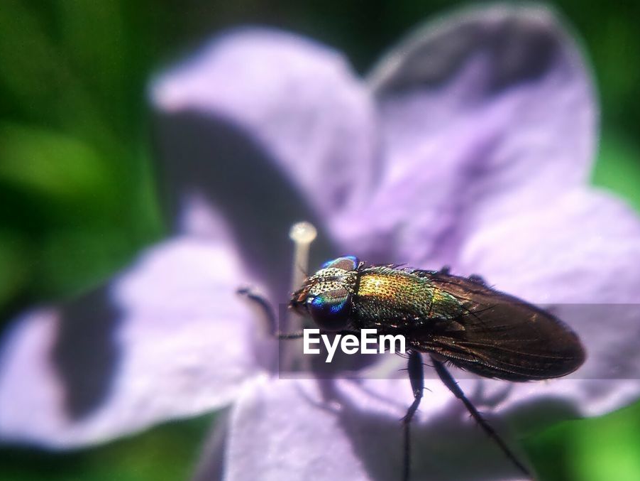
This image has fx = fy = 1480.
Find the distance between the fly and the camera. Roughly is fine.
Approximately 2 inches.
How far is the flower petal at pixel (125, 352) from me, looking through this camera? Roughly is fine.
Approximately 2 inches.
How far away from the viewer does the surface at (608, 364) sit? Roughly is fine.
Approximately 2 inches.
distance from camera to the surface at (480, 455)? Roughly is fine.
Approximately 2 inches.
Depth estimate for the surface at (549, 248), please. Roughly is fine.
Approximately 2 inches.
